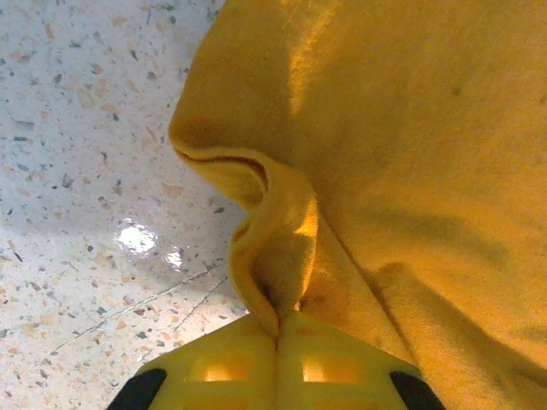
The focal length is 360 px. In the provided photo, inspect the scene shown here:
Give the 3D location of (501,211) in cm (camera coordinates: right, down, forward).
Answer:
(5.7, 0.2, 8.8)

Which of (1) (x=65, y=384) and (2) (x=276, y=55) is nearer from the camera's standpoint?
(2) (x=276, y=55)

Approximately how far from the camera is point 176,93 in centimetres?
8.6

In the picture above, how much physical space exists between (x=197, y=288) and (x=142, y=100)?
0.175ft

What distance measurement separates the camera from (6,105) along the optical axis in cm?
8.7

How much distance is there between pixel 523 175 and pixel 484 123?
0.055 ft

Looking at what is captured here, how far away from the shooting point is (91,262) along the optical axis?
0.327 ft

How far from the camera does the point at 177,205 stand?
9.5 cm

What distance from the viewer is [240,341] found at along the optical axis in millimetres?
74

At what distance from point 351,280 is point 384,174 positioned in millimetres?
29

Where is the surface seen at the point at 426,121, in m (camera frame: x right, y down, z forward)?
(0.036, -0.020, 0.082)

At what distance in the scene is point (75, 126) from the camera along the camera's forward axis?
0.088m

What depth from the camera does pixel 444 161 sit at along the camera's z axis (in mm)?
84

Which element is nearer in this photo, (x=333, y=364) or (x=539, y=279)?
(x=333, y=364)

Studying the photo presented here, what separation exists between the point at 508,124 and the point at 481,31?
22mm

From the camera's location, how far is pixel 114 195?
9.4cm

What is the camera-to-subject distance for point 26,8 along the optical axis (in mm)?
80

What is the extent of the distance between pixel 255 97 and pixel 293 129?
11 mm

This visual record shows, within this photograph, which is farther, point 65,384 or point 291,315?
point 65,384

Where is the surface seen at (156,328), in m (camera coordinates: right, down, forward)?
(-0.035, 0.037, 0.107)

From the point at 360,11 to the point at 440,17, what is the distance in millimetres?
18
